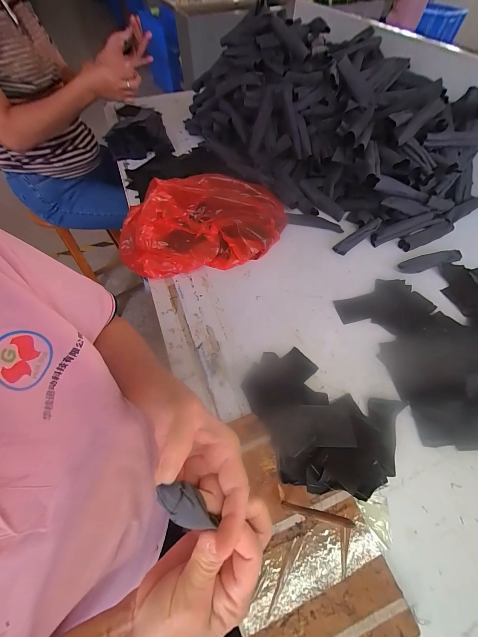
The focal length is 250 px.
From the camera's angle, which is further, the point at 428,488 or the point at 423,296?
the point at 423,296

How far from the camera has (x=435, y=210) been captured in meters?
0.627

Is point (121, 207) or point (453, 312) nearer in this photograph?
point (453, 312)

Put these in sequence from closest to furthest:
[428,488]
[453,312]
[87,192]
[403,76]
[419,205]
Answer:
[428,488] < [453,312] < [419,205] < [403,76] < [87,192]

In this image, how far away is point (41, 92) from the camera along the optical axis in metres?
0.685

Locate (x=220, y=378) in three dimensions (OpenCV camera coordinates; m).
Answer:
(-0.031, 0.102, 0.433)

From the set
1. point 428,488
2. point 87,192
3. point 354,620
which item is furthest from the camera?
point 87,192

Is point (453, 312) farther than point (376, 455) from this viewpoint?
Yes

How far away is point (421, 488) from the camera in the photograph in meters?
0.351

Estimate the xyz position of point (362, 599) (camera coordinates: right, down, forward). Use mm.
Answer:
(139, 318, 285)

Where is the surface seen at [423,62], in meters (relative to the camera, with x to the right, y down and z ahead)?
(0.523, -0.725, 0.715)

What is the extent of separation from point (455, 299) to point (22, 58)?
3.916 feet

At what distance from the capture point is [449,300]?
52.3 cm

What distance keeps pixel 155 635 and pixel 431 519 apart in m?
0.357

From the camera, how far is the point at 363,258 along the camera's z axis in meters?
0.584

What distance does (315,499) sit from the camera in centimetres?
33.5

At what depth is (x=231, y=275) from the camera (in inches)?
22.38

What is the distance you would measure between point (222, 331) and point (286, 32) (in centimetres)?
81.1

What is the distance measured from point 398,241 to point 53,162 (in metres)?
1.014

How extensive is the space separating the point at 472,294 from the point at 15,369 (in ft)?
2.449

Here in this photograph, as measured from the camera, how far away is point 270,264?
0.583 metres

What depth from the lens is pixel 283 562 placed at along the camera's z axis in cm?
30.2

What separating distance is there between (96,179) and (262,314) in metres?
0.794
